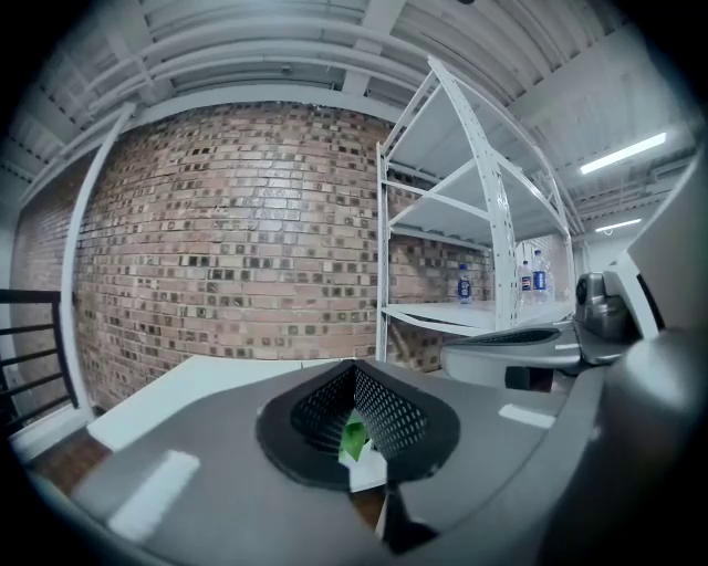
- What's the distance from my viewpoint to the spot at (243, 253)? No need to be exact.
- 27 inches
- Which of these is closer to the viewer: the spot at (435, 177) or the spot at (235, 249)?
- the spot at (235, 249)
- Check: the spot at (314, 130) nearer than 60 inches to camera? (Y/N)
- Y
